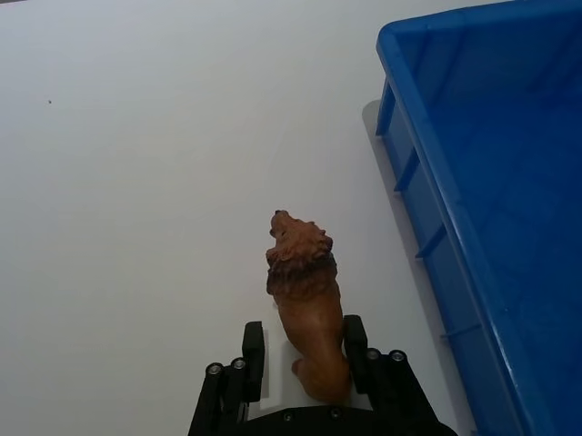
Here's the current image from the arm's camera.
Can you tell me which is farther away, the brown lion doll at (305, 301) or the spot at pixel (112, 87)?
spot at pixel (112, 87)
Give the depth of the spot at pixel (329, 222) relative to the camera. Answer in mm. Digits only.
218
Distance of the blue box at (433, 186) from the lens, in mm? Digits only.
149
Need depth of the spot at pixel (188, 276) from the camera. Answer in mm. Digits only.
204
